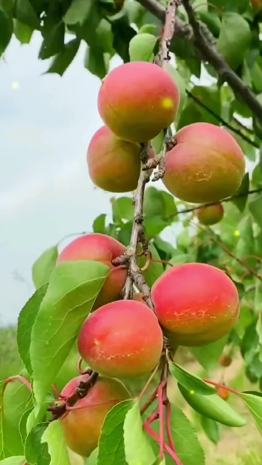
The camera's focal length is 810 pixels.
> Please tell me how long the green leaf seen at [62, 317] is. [centimeters]
About 7.7cm
> Grasp planning: width of the red blushed apricot seen at [195, 304]? [centimeters]
About 4.6cm
> How far off is the red blushed apricot seen at [195, 304] from the green leaf seen at [62, 317]? [centimeters]
About 7.3cm
